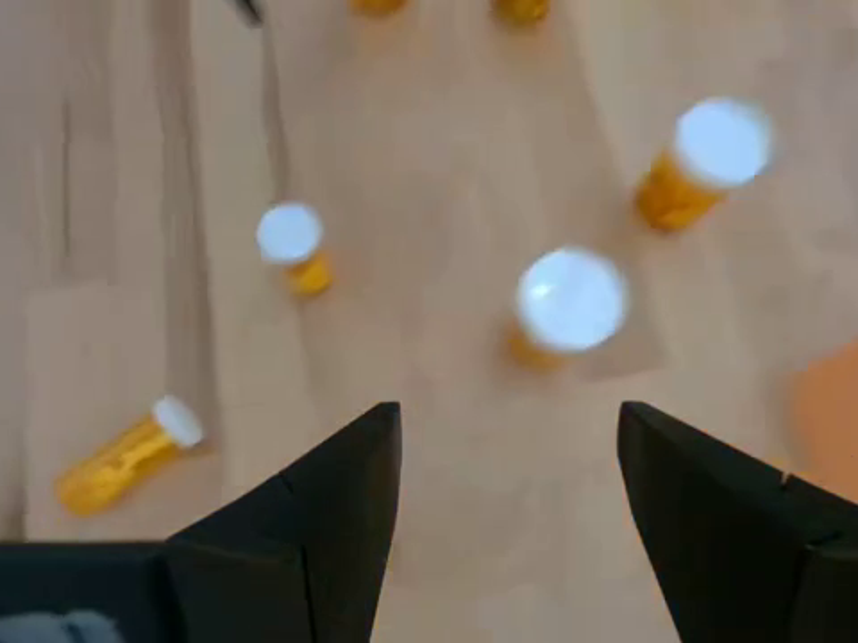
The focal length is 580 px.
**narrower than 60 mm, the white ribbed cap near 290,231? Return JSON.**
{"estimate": true}

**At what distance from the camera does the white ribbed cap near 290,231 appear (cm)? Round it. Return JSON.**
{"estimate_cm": 25}

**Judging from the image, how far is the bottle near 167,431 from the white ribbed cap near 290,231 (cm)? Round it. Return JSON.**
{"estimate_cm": 11}

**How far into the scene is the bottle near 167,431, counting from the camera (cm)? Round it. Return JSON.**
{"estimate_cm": 26}

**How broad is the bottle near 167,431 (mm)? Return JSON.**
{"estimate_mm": 21}

